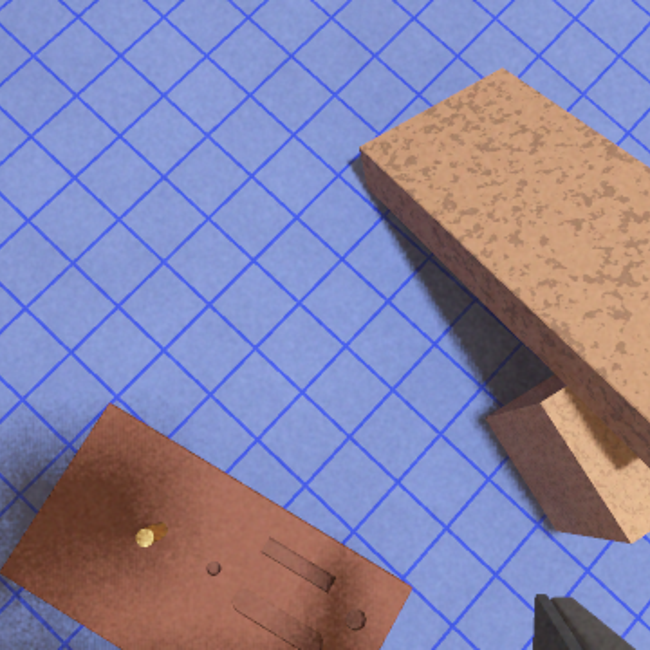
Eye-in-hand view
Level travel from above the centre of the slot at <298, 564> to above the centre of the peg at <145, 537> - 5.2 cm
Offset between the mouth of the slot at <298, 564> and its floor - 0.7 cm
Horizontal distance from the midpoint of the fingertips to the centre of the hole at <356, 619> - 4.5 cm
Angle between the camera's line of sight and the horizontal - 78 deg
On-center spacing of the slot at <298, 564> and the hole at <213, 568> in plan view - 3.1 cm
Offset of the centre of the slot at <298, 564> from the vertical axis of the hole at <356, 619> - 2.8 cm
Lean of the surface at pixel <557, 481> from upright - 0 deg
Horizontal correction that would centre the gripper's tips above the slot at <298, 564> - 1.9 cm
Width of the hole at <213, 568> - 0.5 cm
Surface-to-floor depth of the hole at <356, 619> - 0.5 cm
